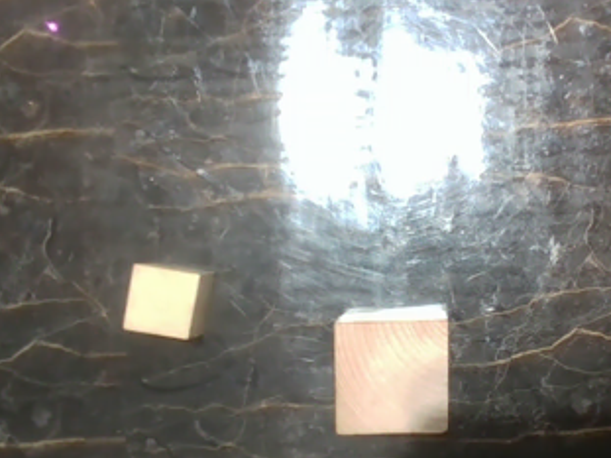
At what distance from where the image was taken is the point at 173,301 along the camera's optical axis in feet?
1.327

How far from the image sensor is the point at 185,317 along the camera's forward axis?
403 millimetres

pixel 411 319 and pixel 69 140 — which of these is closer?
pixel 411 319

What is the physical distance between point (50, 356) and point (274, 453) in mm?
117

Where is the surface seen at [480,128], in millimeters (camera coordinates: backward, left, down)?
(-419, -83, -48)

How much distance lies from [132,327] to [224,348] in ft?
0.157

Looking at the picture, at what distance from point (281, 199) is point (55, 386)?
141mm

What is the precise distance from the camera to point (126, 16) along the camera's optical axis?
441 millimetres

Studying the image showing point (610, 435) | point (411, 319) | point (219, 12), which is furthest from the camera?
point (219, 12)

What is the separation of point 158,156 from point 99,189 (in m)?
0.032

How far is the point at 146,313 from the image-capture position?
0.406 metres

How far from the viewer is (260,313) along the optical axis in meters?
0.430

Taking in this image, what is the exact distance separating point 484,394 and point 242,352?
11.8 centimetres

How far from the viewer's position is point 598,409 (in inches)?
16.09

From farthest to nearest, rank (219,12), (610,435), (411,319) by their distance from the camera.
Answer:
(219,12)
(610,435)
(411,319)

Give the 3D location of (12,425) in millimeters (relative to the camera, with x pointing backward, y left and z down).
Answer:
(-445, 139, 95)

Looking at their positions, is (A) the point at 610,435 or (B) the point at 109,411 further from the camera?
(B) the point at 109,411

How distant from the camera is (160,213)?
43.7 centimetres

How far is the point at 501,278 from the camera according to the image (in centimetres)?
41.6

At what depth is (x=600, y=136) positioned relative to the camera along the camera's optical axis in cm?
41.1

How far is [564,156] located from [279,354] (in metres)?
0.166

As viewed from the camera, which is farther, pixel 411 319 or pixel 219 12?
pixel 219 12

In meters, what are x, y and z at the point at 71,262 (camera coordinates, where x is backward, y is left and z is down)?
(-0.442, 0.111, 0.016)
